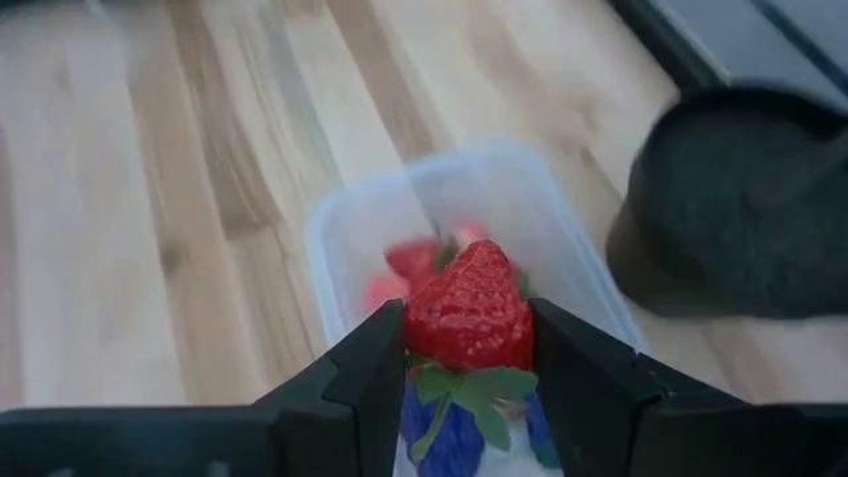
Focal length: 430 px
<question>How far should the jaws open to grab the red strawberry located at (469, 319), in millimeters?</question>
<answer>26 millimeters</answer>
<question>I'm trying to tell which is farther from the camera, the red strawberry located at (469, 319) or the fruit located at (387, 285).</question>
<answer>The fruit</answer>
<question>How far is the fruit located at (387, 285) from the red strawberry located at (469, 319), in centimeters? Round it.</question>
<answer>16 centimeters</answer>
